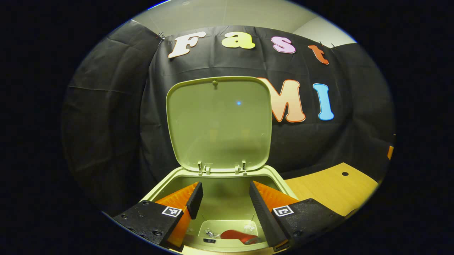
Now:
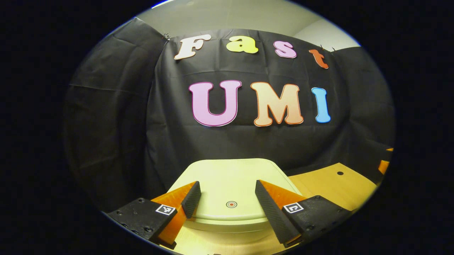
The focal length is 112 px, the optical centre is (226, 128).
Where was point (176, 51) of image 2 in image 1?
[170, 49]
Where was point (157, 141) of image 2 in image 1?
[152, 142]
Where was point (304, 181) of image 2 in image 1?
[306, 183]
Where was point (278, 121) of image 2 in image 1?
[279, 119]
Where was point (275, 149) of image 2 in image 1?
[275, 149]
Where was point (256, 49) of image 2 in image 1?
[253, 45]
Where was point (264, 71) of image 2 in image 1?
[262, 66]
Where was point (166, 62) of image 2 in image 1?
[160, 61]
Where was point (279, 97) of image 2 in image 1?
[279, 93]
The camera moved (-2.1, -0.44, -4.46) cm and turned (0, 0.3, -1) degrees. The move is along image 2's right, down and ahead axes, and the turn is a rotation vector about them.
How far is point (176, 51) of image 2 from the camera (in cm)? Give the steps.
Same point in image 1: (170, 49)
Lens distortion: too large to triangulate
Depth by eye ≈ 59.1 cm
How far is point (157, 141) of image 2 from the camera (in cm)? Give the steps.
Same point in image 1: (152, 142)
Lens distortion: too large to triangulate
Depth by eye ≈ 65.1 cm
